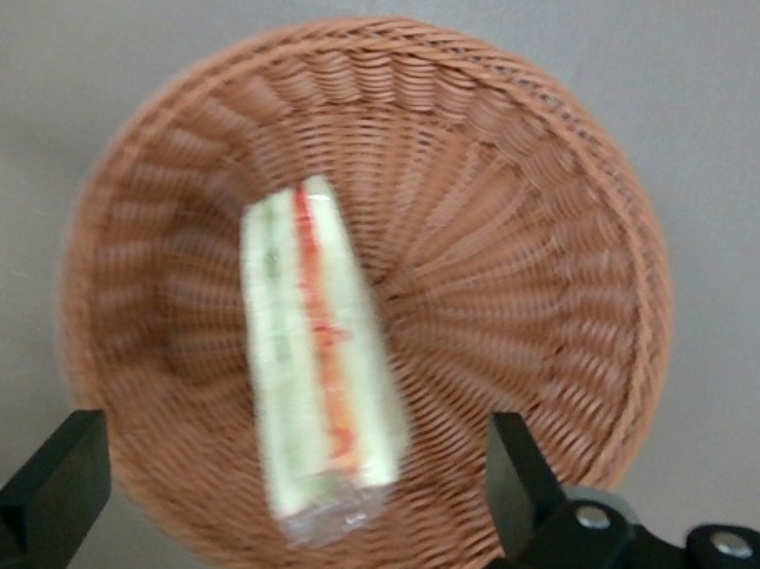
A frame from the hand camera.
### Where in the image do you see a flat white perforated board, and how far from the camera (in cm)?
not in frame

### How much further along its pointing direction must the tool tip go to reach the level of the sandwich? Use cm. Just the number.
10.3

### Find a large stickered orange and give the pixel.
large stickered orange not found

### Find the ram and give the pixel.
no ram in view

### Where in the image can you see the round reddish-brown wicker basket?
(531, 258)

